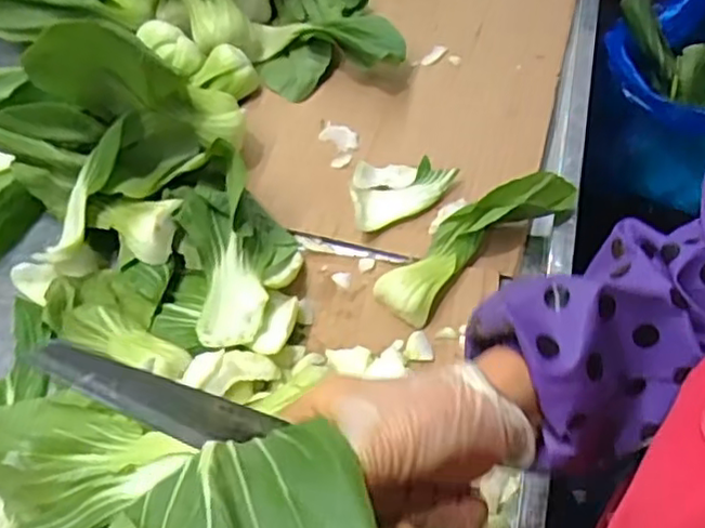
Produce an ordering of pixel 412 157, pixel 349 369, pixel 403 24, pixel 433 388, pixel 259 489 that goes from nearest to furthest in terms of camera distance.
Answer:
pixel 259 489, pixel 433 388, pixel 349 369, pixel 412 157, pixel 403 24

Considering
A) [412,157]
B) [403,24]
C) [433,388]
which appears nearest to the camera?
[433,388]

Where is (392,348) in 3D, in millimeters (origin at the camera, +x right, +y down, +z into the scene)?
(32, 62, 521)

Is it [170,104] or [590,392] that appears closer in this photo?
[590,392]

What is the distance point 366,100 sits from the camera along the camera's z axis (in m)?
0.656

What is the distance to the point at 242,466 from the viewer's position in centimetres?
29.9

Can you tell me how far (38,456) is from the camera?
46.1cm

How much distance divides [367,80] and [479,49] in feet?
0.378

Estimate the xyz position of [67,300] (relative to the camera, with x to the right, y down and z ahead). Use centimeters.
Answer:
(-19.7, 2.5, 54.8)

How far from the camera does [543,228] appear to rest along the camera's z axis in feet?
1.951

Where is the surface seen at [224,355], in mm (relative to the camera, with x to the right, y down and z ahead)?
(-82, 61, 504)

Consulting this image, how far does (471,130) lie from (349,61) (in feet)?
0.428

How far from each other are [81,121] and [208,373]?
243mm

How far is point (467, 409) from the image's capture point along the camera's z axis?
30.6 centimetres

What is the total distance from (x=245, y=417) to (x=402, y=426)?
6.7cm

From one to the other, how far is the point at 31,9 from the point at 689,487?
2.375 ft

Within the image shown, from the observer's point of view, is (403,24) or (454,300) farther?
(403,24)

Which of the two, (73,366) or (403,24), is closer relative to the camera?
(73,366)

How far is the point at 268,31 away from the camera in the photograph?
0.690 meters

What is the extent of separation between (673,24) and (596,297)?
59.6cm

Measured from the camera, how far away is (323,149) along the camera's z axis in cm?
64.1

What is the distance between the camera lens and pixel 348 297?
561 millimetres

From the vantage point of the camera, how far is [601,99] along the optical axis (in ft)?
2.146
